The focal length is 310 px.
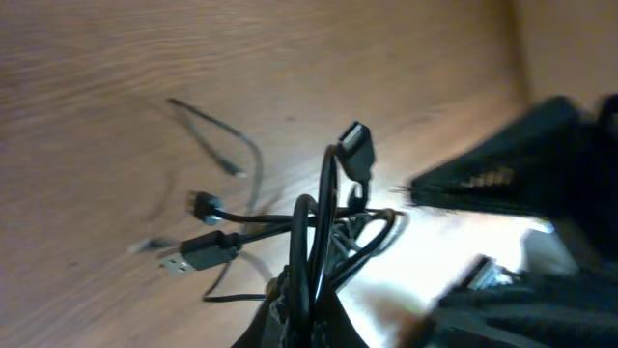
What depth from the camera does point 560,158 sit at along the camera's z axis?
141 millimetres

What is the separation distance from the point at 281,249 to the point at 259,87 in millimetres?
192

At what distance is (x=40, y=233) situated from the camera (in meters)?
0.252

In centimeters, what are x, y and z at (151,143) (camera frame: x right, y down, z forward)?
(-15.1, -2.9, 29.6)

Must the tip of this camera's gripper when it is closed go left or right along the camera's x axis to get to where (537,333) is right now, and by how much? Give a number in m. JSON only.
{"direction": "right", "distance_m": 0.083}

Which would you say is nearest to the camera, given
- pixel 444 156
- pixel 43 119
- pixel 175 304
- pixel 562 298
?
pixel 562 298

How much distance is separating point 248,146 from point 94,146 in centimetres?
14.4

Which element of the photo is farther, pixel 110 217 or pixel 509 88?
pixel 509 88

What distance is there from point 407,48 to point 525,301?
0.479 m

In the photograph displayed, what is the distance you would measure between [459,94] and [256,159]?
432mm

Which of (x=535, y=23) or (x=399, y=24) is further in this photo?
(x=535, y=23)

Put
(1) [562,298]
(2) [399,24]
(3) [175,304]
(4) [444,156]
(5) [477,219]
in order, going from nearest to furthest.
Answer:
1. (1) [562,298]
2. (3) [175,304]
3. (2) [399,24]
4. (4) [444,156]
5. (5) [477,219]

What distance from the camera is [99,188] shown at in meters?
0.274

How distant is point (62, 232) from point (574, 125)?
0.351 m

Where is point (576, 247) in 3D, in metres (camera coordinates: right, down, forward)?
(0.123, 0.034, 0.143)

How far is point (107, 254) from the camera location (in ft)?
0.910

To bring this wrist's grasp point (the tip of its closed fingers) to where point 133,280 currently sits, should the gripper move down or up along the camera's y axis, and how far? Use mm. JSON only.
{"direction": "down", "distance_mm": 65}

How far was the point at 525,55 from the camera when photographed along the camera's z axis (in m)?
0.740

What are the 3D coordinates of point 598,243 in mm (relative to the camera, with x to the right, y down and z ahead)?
(126, 30, 135)

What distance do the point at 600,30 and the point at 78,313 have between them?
0.960 m

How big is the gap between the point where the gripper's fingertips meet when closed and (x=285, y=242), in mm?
290

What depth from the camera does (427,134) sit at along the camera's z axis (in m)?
0.533

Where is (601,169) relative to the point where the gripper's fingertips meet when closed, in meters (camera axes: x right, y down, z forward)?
(0.123, -0.036, 0.035)

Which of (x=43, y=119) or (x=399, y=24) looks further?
(x=399, y=24)

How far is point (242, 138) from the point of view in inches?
13.70

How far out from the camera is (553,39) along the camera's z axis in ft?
2.262

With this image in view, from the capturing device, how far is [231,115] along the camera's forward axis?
0.340 m
